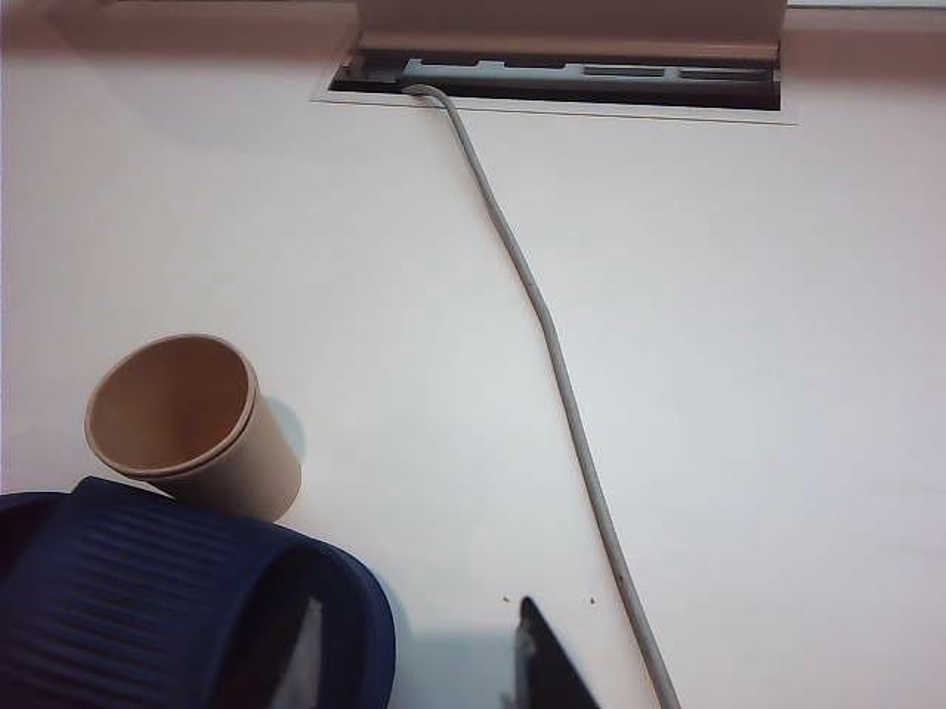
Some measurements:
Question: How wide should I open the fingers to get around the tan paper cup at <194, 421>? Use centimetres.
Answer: 7.2 cm

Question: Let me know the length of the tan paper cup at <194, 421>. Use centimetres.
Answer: 10.3 cm

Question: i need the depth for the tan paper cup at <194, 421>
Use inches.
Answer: 14.1 in

